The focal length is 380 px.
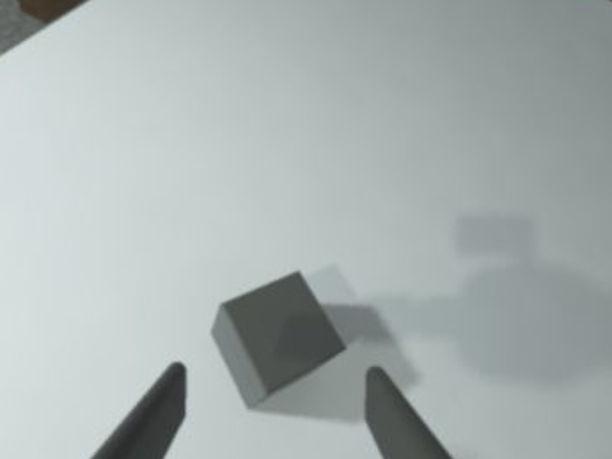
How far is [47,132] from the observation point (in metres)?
0.31

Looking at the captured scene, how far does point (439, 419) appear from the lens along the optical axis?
28.1 centimetres

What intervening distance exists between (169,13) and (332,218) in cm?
32.2

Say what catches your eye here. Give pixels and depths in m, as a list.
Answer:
- block (274,337): 0.215 m

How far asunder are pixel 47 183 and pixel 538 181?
1.718 feet

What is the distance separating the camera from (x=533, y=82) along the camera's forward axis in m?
0.64

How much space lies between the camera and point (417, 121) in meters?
0.48

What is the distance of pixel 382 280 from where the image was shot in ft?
1.09

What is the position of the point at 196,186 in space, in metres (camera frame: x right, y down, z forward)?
(-0.096, -0.036, 0.324)

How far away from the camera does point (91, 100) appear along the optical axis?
1.115 ft

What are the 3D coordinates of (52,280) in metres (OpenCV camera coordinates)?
(-0.172, 0.035, 0.245)

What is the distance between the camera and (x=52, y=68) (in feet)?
1.14

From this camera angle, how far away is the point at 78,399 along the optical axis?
215 mm
